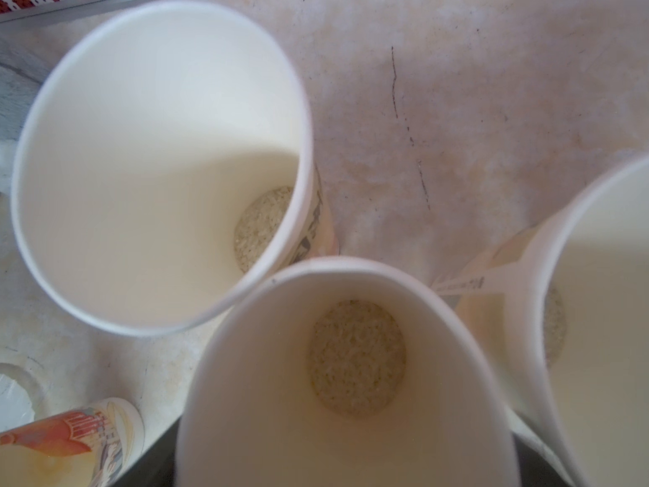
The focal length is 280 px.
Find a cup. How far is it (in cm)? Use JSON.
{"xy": [168, 126], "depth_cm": 10.5}
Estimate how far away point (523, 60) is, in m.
0.242
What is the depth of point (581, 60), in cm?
23.6
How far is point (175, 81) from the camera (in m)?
0.095
